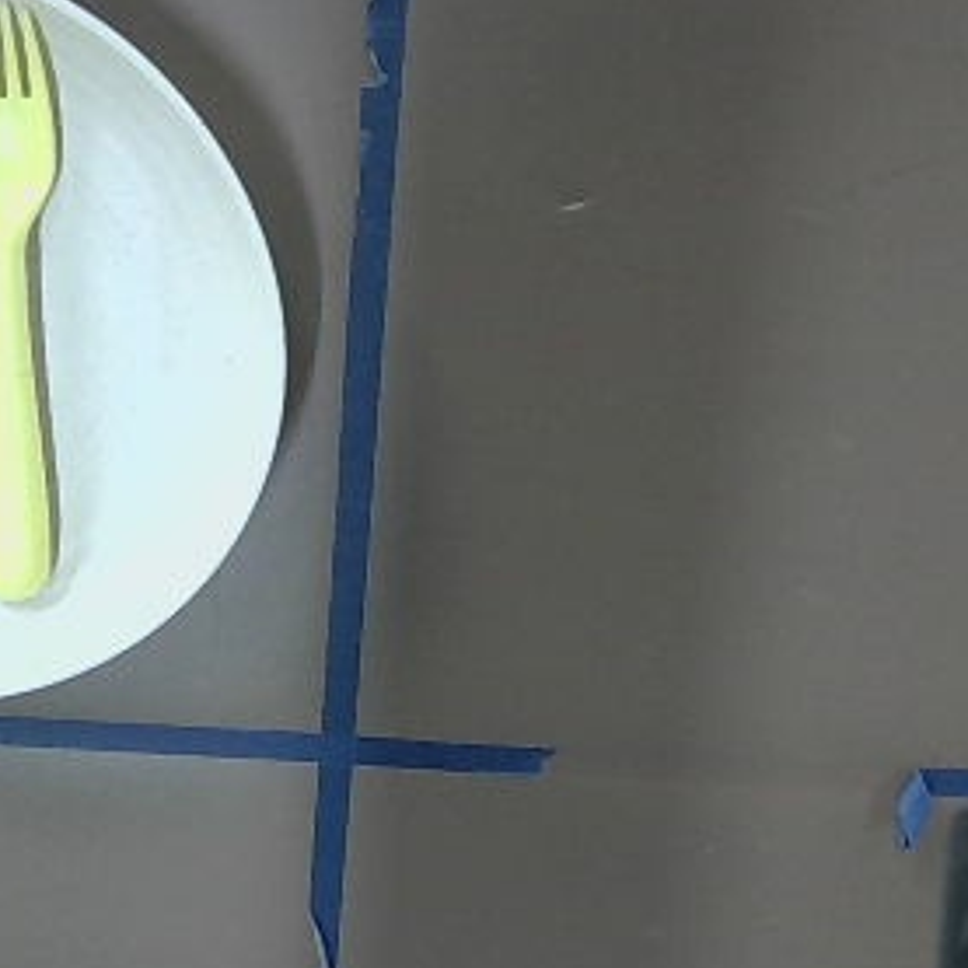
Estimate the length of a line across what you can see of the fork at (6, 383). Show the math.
True size ≈ 15.6 cm
Opposite edges: (6, 5), (6, 599)
Size in the image = 599 − 5 = 594 px
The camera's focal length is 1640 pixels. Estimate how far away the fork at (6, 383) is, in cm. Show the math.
Depth = focal length × true size / size in the image = 1640 × 15.6 / 594 = 43.1 cm
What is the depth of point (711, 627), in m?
0.458
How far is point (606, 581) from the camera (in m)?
0.454
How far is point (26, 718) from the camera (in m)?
0.476
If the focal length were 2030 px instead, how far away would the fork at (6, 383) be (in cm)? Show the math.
Depth = focal length × true size / size in the image = 2030 × 15.6 / 594 = 53.3 cm
